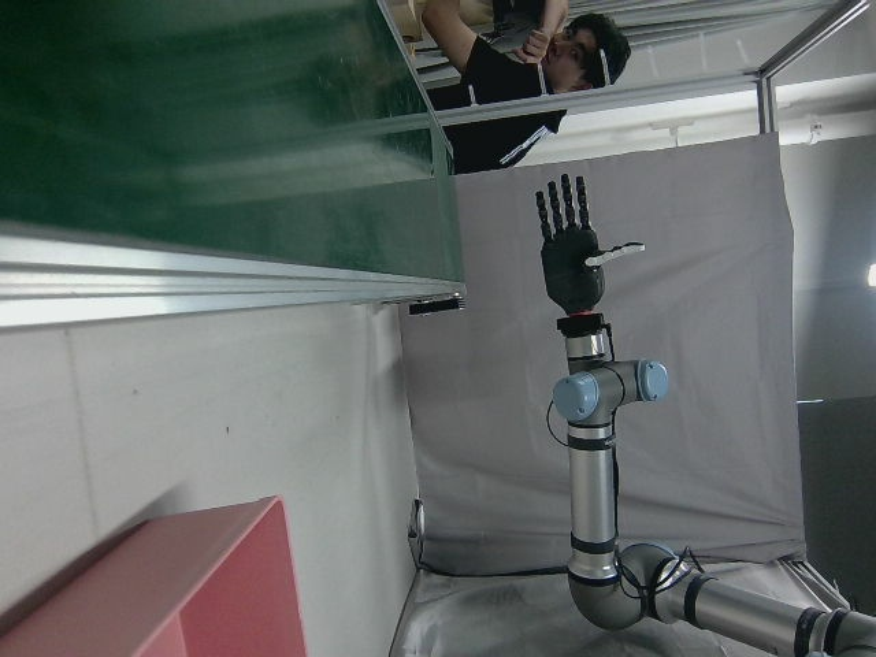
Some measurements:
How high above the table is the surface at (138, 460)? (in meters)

0.000

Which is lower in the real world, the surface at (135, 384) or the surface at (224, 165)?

surface at (135, 384)

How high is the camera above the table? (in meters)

0.302

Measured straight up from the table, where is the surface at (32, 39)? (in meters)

0.207

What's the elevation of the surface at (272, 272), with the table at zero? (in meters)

0.205

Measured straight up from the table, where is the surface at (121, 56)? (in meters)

0.207

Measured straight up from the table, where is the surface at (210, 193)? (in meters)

0.206

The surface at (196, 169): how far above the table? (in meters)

0.206

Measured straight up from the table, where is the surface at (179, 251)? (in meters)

0.206

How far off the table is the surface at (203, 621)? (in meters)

0.020

